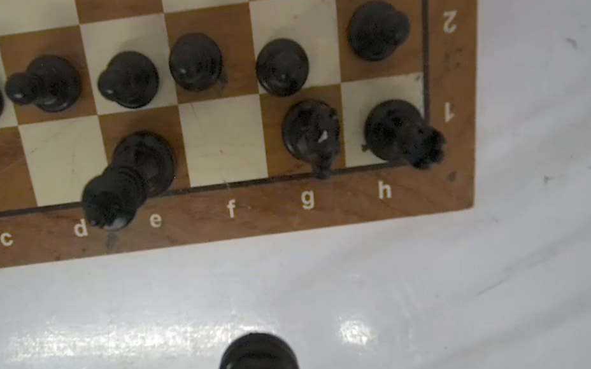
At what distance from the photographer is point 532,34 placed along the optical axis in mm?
151

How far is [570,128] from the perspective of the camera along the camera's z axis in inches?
6.37

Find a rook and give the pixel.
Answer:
[398,136]

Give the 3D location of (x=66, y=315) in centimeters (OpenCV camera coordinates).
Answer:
(-9.1, 4.8, 16.1)

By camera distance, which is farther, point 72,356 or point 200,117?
point 72,356

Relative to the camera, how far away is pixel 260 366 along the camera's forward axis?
0.327 feet

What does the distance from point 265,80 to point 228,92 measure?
13 millimetres

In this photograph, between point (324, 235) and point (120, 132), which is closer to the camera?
point (120, 132)

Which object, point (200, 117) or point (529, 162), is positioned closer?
point (200, 117)

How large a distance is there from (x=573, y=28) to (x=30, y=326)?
8.78 inches

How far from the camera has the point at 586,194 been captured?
0.17 meters

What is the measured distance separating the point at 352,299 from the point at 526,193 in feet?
0.24

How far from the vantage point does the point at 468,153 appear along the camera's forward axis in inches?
5.66

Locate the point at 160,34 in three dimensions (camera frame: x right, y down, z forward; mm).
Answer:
(-41, -42, 124)

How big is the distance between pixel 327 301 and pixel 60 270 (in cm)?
10.4

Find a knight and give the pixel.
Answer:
(309, 131)

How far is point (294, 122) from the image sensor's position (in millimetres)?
126

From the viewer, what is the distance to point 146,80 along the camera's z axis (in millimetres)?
121

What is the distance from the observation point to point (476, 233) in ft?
0.56
